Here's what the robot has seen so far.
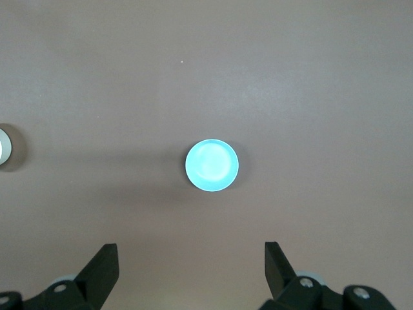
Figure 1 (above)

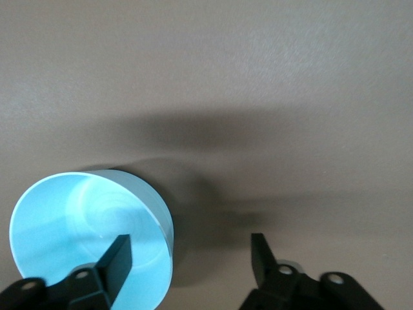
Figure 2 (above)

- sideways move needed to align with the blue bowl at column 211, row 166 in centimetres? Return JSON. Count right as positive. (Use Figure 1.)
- {"right_cm": 2.4}
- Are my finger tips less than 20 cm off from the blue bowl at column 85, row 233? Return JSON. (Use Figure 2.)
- {"result": true}
